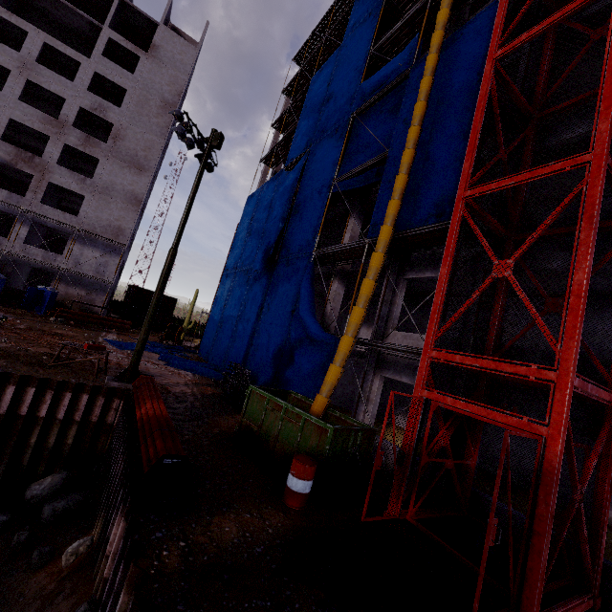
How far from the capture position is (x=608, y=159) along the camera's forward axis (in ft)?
17.9

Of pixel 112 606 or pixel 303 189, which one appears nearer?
pixel 112 606

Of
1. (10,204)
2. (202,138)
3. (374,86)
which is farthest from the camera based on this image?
(10,204)

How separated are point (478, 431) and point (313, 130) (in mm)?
20133

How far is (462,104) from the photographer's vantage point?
32.8 feet

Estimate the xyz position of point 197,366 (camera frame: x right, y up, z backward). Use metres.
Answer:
(-6.80, -3.80, -19.17)

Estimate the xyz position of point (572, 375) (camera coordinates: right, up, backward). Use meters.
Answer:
(4.20, -1.09, -4.83)

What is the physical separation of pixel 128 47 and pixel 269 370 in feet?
123

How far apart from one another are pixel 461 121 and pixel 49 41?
3873cm

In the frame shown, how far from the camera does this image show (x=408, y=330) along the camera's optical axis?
16.5m

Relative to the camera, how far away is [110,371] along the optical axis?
44.3ft

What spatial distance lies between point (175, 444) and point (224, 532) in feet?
6.56

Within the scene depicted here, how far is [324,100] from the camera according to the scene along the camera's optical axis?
67.5 ft

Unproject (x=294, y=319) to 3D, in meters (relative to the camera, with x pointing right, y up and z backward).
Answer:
(-0.58, -0.68, -14.91)

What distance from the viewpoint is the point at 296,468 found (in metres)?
6.55

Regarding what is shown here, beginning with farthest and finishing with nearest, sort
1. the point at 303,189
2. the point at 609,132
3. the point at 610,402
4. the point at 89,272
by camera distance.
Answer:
the point at 89,272
the point at 303,189
the point at 610,402
the point at 609,132

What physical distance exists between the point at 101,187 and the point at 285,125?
1937 centimetres

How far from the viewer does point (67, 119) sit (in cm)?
2902

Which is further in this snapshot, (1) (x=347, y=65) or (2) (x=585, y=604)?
(1) (x=347, y=65)

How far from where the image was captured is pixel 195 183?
519 inches

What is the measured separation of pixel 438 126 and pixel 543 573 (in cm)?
1192

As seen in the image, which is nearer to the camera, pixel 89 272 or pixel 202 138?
pixel 202 138

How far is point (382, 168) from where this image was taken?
45.1ft
